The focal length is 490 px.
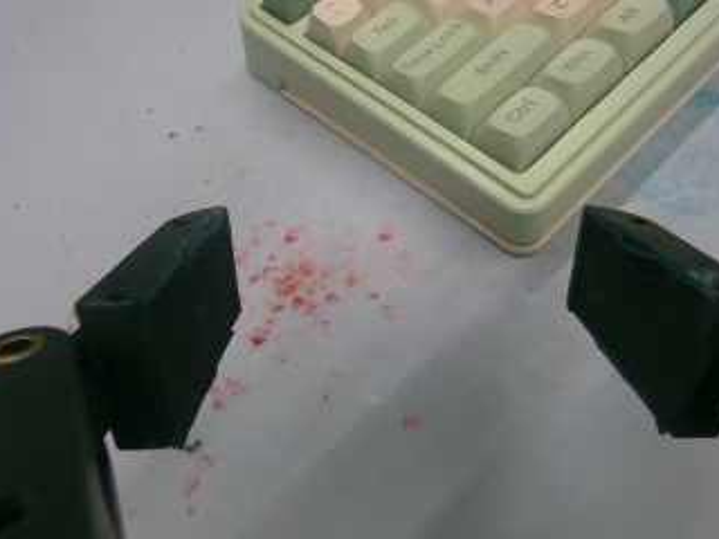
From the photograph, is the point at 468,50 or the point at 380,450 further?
the point at 468,50

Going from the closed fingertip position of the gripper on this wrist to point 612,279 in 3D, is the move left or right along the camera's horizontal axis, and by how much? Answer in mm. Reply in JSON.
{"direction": "right", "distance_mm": 39}

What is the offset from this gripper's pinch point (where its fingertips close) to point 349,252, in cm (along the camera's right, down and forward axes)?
(-1.2, -0.1, 4.9)

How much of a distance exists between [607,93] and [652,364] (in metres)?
0.09

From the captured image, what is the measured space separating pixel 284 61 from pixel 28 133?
0.14m

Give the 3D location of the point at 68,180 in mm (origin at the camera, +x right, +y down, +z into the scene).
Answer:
(-122, -37, 208)

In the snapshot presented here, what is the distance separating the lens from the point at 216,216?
102 millimetres

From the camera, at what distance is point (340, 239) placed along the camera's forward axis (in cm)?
16.0

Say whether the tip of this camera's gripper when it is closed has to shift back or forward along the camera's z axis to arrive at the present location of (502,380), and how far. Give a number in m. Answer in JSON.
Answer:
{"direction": "forward", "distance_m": 0.018}

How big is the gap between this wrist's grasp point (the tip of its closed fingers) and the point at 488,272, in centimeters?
4.4

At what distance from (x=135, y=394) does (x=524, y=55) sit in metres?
0.13

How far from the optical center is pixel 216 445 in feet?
0.44

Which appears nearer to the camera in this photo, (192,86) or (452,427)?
(452,427)

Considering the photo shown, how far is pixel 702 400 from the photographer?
0.245 ft

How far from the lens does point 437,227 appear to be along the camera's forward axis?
0.15 metres

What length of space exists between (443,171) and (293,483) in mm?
94

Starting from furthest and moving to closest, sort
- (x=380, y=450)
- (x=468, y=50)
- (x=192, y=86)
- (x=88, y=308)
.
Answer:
(x=192, y=86)
(x=468, y=50)
(x=380, y=450)
(x=88, y=308)

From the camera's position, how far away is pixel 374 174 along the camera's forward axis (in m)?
0.17

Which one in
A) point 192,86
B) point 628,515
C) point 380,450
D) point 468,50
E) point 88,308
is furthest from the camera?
point 192,86

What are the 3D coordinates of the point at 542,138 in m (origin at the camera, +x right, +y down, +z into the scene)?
(0.049, -0.035, 0.128)

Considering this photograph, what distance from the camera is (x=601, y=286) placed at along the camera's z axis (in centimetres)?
9.4

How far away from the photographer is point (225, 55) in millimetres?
226

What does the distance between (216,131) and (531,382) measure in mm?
154

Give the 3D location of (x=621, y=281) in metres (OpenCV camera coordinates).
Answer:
(0.049, 0.002, 0.088)

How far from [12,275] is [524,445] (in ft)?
0.62

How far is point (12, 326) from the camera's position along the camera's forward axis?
6.92 inches

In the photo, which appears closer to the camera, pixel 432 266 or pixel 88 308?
pixel 88 308
